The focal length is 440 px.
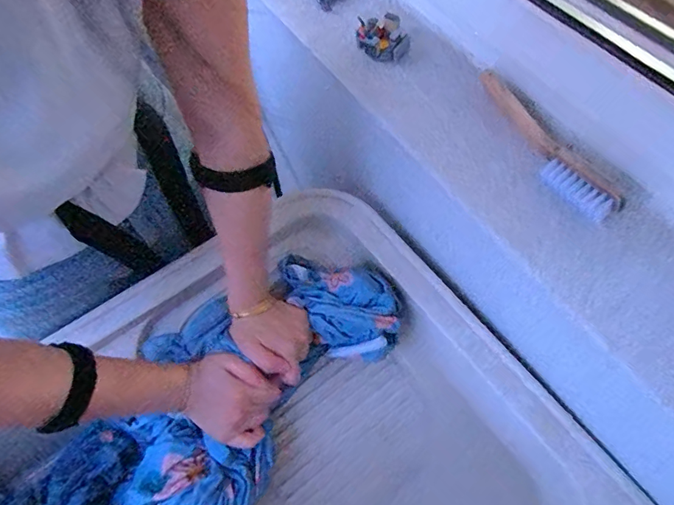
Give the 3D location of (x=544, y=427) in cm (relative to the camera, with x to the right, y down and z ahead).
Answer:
(21.8, 18.4, 45.7)

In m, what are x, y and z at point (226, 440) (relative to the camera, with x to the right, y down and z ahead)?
(-0.121, 0.207, 0.495)

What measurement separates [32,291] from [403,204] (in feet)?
1.424

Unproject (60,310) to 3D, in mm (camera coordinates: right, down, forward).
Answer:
(-327, 69, 543)

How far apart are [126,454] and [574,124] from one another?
0.713m

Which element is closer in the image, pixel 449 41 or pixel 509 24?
pixel 509 24

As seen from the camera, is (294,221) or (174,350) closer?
(174,350)

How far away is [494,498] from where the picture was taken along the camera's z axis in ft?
1.759

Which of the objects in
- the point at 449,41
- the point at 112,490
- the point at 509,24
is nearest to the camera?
the point at 509,24

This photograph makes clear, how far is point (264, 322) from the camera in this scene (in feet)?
1.692

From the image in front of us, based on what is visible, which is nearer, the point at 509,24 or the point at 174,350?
the point at 509,24

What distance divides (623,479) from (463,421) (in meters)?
0.187

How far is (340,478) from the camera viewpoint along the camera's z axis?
568 mm

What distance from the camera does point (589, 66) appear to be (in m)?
0.392

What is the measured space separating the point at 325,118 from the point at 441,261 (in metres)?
0.246

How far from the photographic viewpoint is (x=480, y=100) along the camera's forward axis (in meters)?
0.517

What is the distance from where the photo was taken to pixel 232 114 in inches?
14.56

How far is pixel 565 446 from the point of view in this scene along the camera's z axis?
44.5cm

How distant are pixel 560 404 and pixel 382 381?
218 millimetres

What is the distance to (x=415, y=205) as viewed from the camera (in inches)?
21.81

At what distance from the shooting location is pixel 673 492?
400 mm

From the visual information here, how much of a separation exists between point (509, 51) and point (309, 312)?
14.52 inches

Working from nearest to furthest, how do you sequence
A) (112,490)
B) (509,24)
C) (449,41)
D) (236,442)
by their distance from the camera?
1. (509,24)
2. (236,442)
3. (449,41)
4. (112,490)
